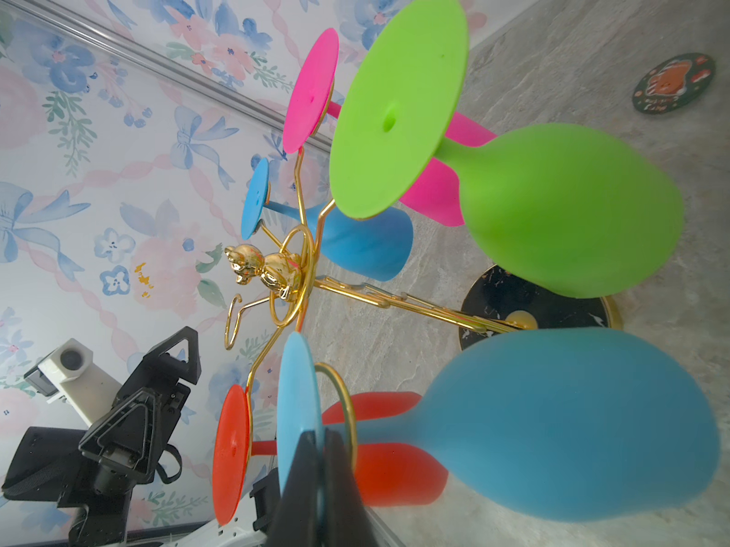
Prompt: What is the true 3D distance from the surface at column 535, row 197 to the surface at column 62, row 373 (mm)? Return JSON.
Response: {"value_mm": 401}

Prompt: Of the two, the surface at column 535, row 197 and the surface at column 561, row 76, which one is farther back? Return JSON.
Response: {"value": "surface at column 561, row 76"}

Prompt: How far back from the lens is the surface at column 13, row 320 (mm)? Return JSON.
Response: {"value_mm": 497}

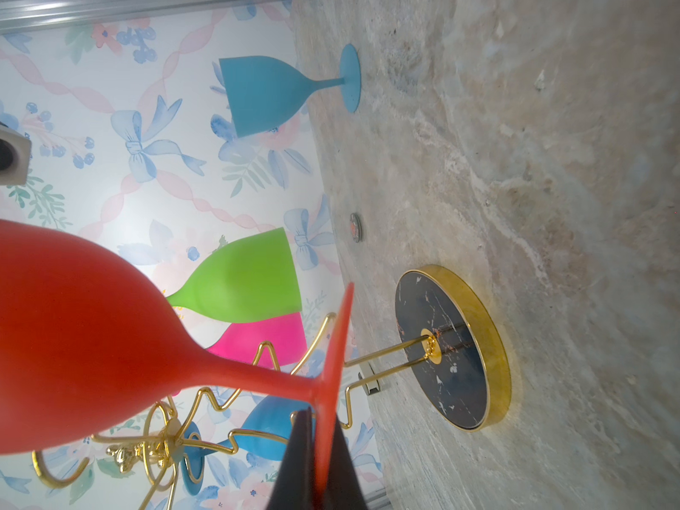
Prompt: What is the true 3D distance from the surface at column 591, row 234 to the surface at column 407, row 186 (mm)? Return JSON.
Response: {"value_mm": 181}

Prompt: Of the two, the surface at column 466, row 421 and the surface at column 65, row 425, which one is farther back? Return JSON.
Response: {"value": "surface at column 466, row 421"}

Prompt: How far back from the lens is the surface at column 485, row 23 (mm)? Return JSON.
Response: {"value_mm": 191}

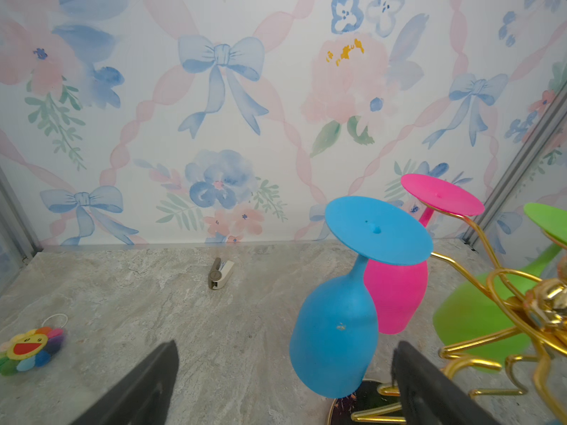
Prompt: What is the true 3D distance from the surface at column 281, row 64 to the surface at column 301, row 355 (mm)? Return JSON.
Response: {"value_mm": 440}

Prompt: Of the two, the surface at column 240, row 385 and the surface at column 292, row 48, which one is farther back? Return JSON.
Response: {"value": "surface at column 292, row 48"}

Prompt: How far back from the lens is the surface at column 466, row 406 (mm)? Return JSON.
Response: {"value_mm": 61}

